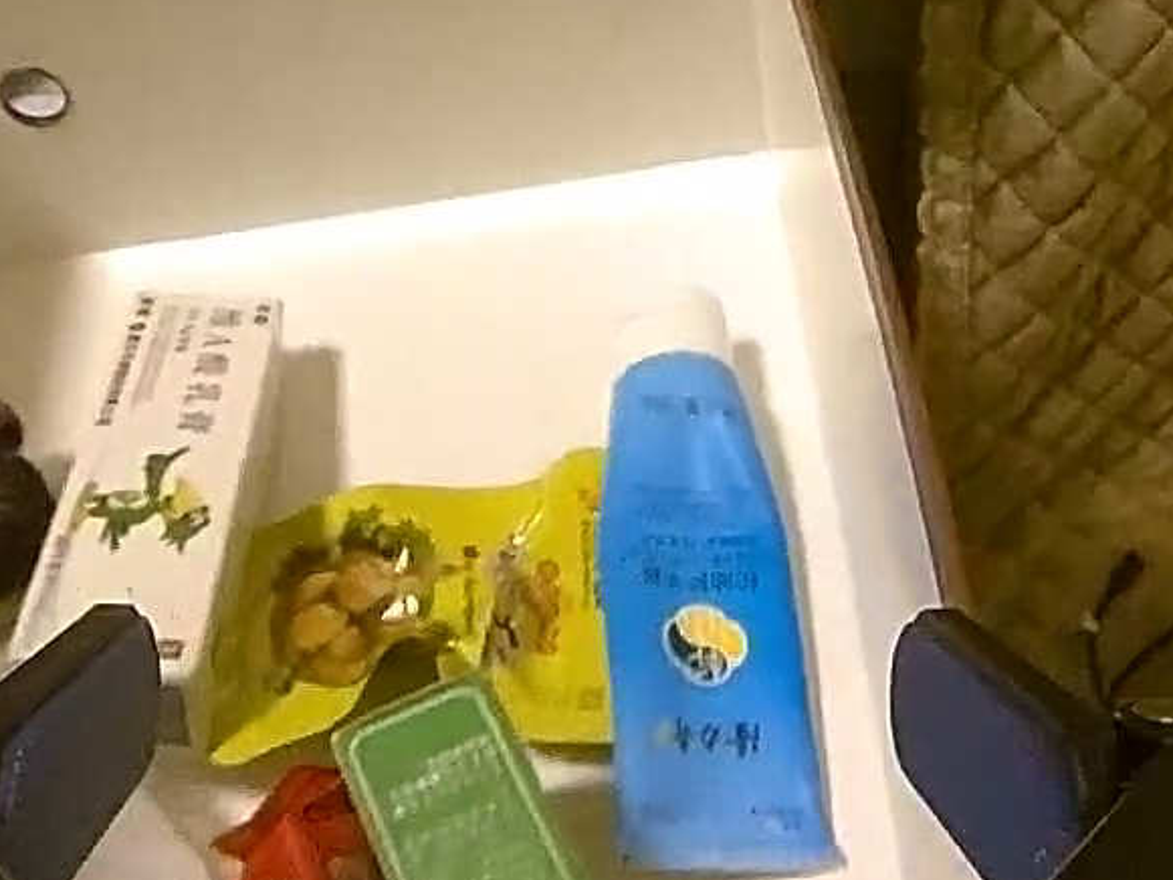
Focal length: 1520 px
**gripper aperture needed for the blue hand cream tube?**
It's about 42 mm across.

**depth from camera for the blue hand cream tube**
Looks like 295 mm.

